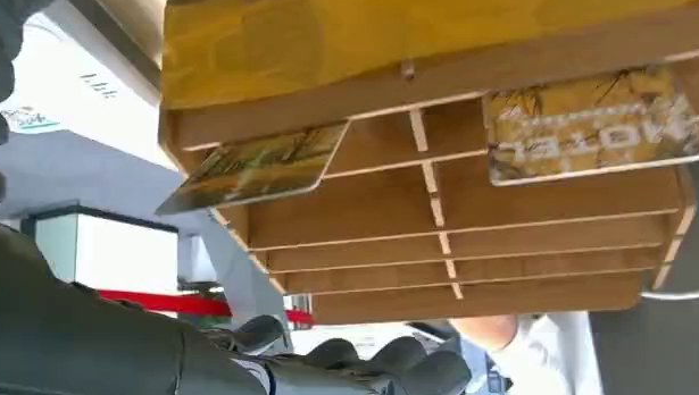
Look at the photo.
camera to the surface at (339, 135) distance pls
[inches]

It's 6.6 in away.

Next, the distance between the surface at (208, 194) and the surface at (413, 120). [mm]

Approximately 76 mm.

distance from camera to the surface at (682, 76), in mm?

The camera is 155 mm from the surface at (682, 76).

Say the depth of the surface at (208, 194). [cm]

About 14.9 cm from the camera.

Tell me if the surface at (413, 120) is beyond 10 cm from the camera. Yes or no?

Yes

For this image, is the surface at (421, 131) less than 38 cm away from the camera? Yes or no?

Yes

